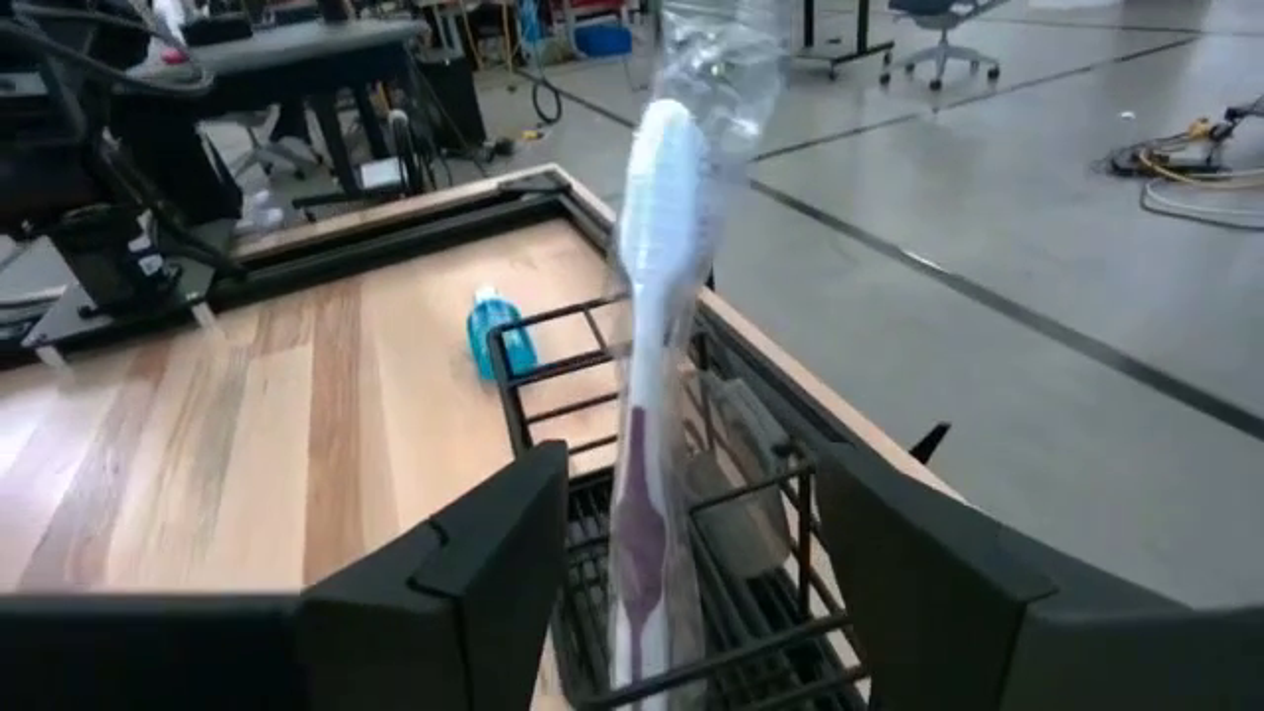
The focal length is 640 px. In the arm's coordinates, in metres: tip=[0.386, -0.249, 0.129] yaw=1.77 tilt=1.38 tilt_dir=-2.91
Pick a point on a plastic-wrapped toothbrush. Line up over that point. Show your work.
Plastic-wrapped toothbrush: pixel (652, 356)
Going straight down, the gripper lands at: (713, 663)
Offset right in the picture ≈ -0.005 m
Offset up in the picture ≈ 0.018 m
Picture right, in the arm's axes = (cos(yaw), sin(yaw)) = (cos(1.77), sin(1.77)) = (-0.198, 0.980)
Picture up, in the arm's axes = (-sin(yaw), cos(yaw)) = (-0.980, -0.198)
Move = offset right × picture right + offset up × picture up = -0.005 × (-0.198, 0.980) + 0.018 × (-0.980, -0.198) = (-0.017, -0.008) m
Goal = tip + move = (0.386, -0.249) + (-0.017, -0.008) = (0.369, -0.257) m
Length of the move = √((-0.017)² + (-0.008)²) = 0.019 m
Lined up before the move (within 0.02 m)? 0.019 < 0.02, so yes
